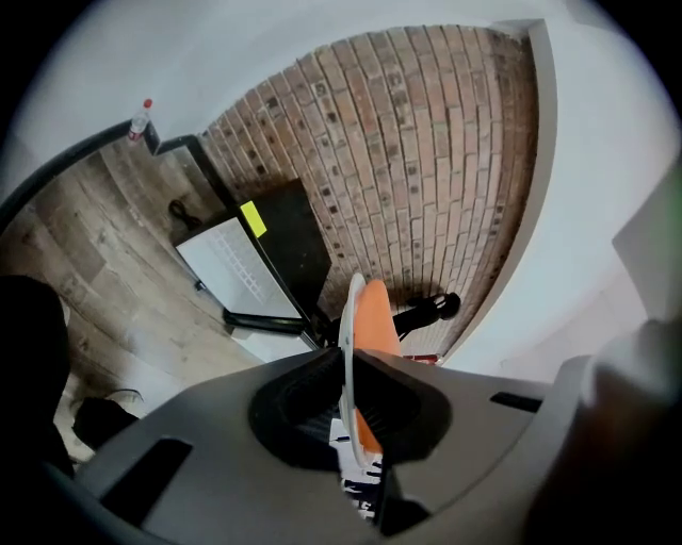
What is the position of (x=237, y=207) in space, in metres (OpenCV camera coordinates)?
(-0.236, -0.148, 0.307)

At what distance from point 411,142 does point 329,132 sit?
28.8 centimetres

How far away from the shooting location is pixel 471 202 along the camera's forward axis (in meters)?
0.555

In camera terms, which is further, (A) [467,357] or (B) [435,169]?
(A) [467,357]

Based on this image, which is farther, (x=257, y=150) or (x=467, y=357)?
(x=467, y=357)

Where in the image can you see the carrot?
(376, 318)

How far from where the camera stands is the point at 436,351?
206.8cm

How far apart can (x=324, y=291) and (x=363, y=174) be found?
84.3cm

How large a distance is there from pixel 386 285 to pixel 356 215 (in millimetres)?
541

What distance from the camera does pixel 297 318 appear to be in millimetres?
551

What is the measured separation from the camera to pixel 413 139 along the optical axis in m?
0.436

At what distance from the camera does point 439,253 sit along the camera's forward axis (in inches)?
31.08

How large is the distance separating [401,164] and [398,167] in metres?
0.017

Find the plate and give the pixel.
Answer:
(346, 342)

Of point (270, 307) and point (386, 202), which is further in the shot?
point (386, 202)

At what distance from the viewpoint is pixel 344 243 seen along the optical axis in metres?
0.828

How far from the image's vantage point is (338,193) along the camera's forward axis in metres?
0.631

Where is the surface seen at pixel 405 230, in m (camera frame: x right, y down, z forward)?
(0.295, -0.202, 0.721)

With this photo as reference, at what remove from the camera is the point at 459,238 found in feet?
2.292
